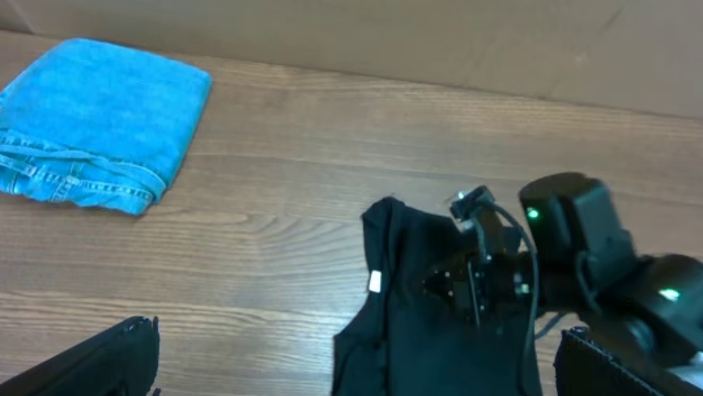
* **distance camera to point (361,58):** 652 millimetres
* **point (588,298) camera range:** 328 millimetres
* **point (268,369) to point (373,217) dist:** 233 millimetres
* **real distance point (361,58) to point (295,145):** 171 millimetres
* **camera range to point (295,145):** 626 millimetres
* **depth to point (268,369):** 511 millimetres
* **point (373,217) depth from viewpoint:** 590 millimetres
